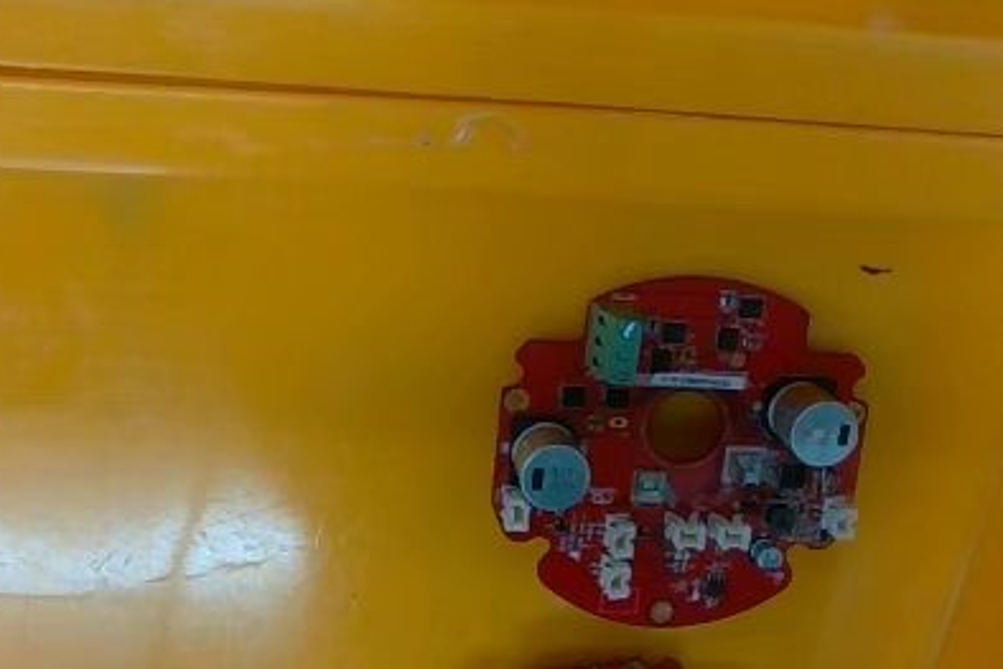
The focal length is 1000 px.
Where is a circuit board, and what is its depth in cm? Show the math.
Position in the image: (678, 448)
Edge pixels: (497, 452), (859, 452)
Size in the image = 859 - 497 = 362 px
True size: about 8.3 cm
Distance from the camera = focal length * true size / size in the image = 1000 * 8.3 / 362 = 22.9 cm
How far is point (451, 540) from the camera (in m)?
0.26
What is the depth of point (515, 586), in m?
0.27
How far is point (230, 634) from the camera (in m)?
0.27
